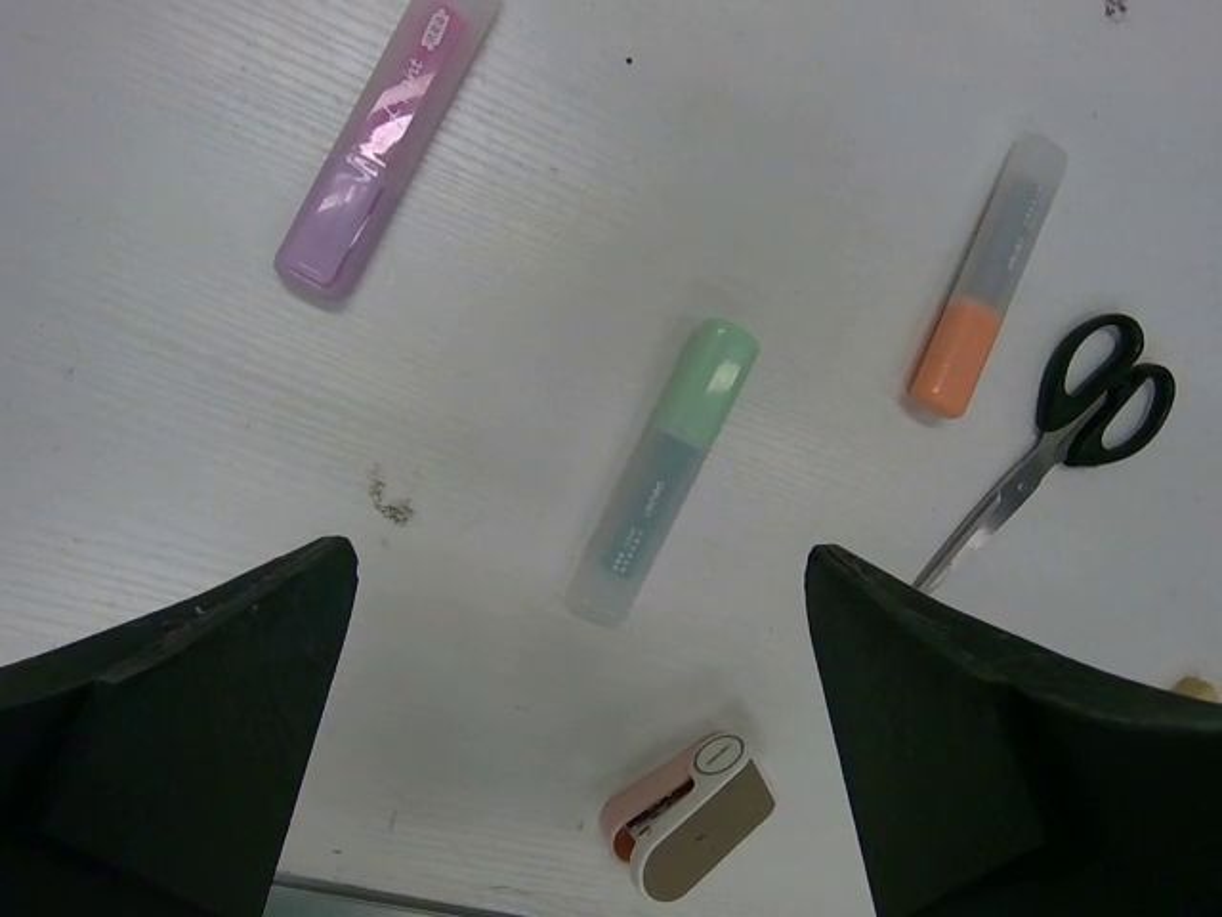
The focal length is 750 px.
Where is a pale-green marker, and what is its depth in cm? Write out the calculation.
Position in the image: (718, 354)
Endpoints: (588, 617), (734, 325)
Apparent size = sqrt((734 - 588)**2 + (617 - 325)**2) = 326 px
Actual size ~ 11.8 cm
Distance = focal length * actual size / apparent size = 750 * 11.8 / 326 = 27.1 cm
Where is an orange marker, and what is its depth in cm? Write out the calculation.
Position in the image: (951, 367)
Endpoints: (932, 411), (1048, 140)
Apparent size = sqrt((1048 - 932)**2 + (411 - 140)**2) = 295 px
Actual size ~ 12.0 cm
Distance = focal length * actual size / apparent size = 750 * 12.0 / 295 = 30.5 cm
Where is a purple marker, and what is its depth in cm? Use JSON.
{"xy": [371, 163], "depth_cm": 22.8}
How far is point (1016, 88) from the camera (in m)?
0.299
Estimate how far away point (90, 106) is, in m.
0.220
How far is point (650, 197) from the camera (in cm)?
26.6
